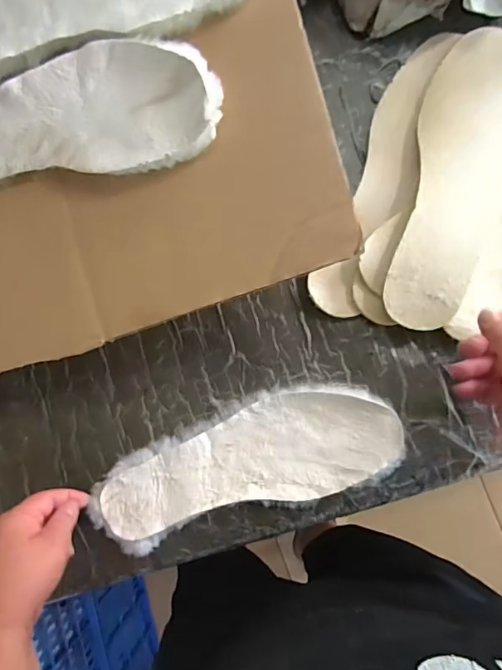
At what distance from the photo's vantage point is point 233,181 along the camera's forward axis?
0.367 m

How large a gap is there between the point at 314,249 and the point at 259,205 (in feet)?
0.172

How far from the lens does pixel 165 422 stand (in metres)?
0.475

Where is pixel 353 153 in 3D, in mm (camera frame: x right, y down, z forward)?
(97, -174, 489)

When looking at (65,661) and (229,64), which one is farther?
(65,661)

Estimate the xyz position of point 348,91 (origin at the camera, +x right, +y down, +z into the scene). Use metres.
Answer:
(0.092, -0.236, 0.498)

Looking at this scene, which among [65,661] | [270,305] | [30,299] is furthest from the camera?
[65,661]

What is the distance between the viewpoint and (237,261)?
14.48 inches

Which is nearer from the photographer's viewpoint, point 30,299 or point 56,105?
point 56,105

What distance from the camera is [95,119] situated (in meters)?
0.377

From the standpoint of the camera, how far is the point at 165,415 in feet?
1.558

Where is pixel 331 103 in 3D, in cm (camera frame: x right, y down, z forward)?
(7.6, -22.5, 49.8)

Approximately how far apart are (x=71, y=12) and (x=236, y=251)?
226 millimetres

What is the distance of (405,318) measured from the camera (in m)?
0.438

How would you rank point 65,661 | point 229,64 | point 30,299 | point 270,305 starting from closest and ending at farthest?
point 229,64 → point 30,299 → point 270,305 → point 65,661

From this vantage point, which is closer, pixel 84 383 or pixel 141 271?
pixel 141 271

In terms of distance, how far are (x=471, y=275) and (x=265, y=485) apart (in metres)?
0.254

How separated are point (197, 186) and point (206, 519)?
30.3 centimetres

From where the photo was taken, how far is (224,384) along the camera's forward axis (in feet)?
1.561

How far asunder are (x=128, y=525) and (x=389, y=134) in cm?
44.5

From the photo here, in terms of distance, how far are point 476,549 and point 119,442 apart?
23.57 inches

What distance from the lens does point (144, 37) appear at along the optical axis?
367mm

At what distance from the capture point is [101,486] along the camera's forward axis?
17.65 inches
